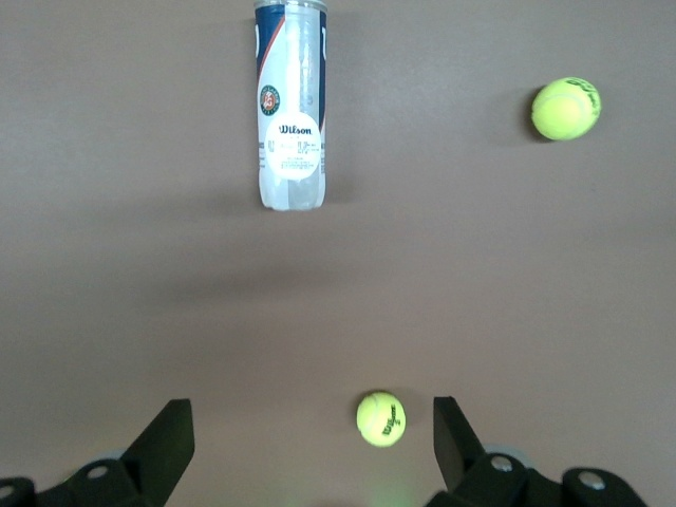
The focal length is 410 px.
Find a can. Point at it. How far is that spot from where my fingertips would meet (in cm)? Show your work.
Where the fingertips would meet: at (313, 404), depth ≈ 16.4 cm
Can: at (290, 105), depth ≈ 42.3 cm
Ahead = object depth - fingertip depth = 42.3 - 16.4 = 25.9 cm
Right of the fingertips ≈ -4.0 cm
Down from the fingertips ≈ -21.5 cm
Straight-line distance = √(ahead² + right² + down²) = √(25.9² + (-4.0)² + (-21.5)²) = 33.9 cm
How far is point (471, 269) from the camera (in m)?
0.543
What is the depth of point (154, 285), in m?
0.545
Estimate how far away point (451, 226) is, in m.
0.526
